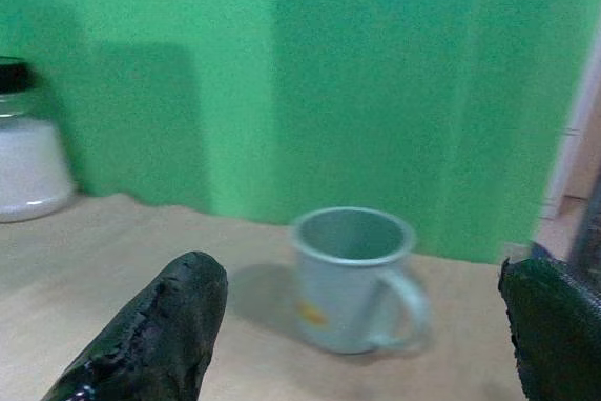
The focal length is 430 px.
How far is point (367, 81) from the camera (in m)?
0.370
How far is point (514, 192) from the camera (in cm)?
36.5
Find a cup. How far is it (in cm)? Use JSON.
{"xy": [351, 280], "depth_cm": 25.4}
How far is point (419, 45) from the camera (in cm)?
34.4
